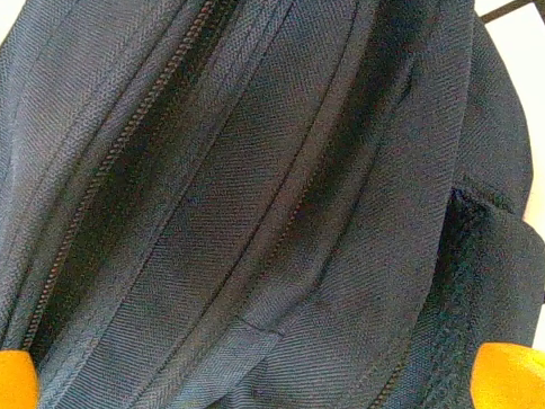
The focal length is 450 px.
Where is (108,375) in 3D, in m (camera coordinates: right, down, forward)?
(-0.042, 0.044, 0.110)

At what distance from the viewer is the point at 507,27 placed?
0.167 metres

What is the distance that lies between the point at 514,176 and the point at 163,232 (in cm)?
10.4

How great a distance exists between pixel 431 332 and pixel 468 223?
0.030m

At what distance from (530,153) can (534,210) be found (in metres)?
0.019

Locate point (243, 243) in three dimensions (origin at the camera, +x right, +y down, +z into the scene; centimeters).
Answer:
(-0.8, 1.0, 11.7)

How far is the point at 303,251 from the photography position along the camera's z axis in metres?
0.119

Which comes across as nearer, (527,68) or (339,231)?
(339,231)

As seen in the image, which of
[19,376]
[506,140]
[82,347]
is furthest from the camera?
[506,140]

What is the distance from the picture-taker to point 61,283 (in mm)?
104

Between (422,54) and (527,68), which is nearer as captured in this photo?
(422,54)

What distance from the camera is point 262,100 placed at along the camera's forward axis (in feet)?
0.387

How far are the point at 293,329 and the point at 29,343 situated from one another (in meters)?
0.065

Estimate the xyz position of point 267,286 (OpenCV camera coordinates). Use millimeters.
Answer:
(-1, 22, 119)

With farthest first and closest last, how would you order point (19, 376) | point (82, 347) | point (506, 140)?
point (506, 140) > point (82, 347) > point (19, 376)

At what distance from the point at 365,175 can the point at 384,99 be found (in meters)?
0.021

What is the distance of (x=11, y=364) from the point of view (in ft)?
0.268

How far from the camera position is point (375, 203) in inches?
4.68

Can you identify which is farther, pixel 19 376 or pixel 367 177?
pixel 367 177

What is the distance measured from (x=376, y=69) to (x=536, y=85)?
73 millimetres

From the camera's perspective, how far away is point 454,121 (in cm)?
11.5

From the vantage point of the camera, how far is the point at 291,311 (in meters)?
0.120

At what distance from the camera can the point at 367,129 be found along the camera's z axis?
0.121m
